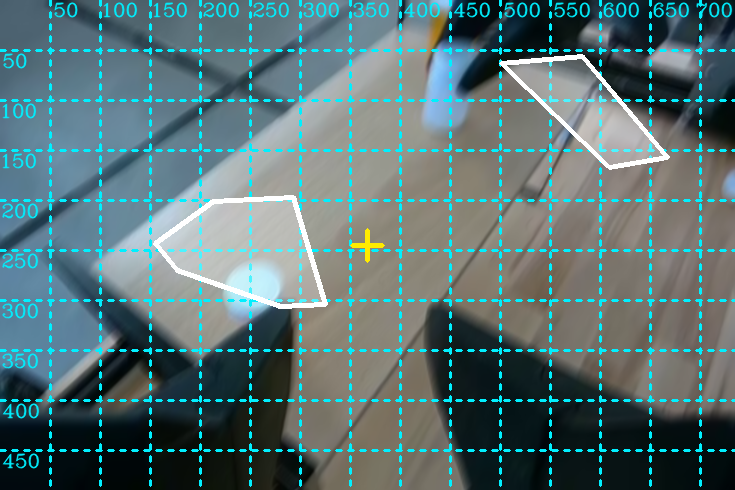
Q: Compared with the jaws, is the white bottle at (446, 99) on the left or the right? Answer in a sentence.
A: I'd say right.
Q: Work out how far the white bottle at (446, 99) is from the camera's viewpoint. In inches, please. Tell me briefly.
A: Estimated at 13.1 in.
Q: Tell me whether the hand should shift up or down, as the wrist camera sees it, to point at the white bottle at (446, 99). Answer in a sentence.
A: It has to go up to point at the white bottle at (446, 99).
